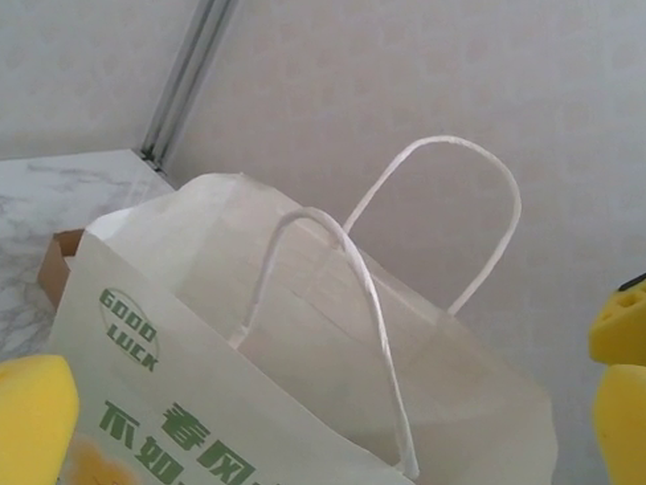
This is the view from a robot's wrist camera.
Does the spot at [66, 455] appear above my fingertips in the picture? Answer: No
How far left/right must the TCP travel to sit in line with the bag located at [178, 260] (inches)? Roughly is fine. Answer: 4 in to the left
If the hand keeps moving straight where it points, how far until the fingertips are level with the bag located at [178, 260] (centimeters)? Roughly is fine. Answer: Approx. 18 cm
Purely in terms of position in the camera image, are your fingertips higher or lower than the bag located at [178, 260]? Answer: Lower
